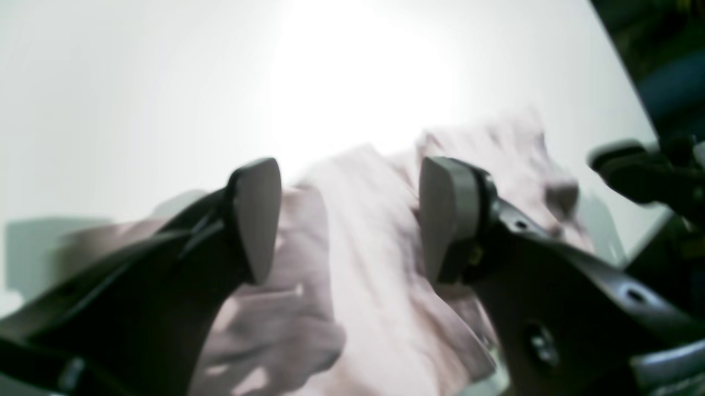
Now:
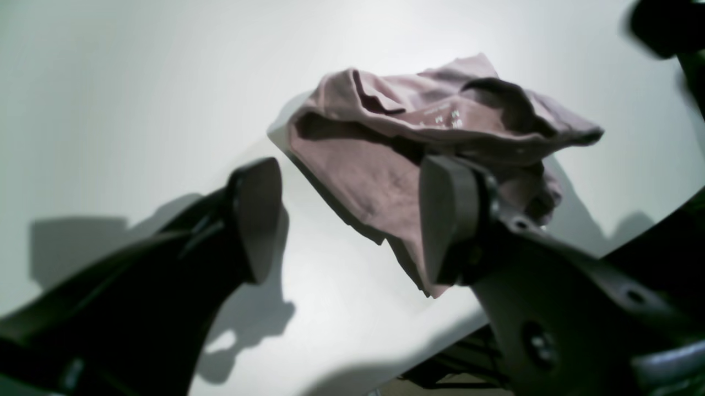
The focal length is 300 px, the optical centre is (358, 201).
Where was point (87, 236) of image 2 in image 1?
out of view
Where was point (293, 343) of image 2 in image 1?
out of view
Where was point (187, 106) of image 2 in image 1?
out of view
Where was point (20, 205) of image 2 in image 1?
out of view
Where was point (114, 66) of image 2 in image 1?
out of view
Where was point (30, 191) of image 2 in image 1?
out of view
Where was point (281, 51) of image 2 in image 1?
[74, 101]
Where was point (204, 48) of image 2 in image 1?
out of view
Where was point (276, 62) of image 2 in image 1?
[62, 119]
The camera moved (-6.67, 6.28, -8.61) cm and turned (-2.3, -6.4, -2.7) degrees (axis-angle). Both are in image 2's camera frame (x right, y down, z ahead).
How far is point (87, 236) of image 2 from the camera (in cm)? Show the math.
In image 1: out of view, so can't triangulate
Depth by eye ≈ 18.8 cm
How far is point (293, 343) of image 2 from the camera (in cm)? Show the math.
In image 1: out of view, so can't triangulate
Depth by eye ≈ 21.6 cm
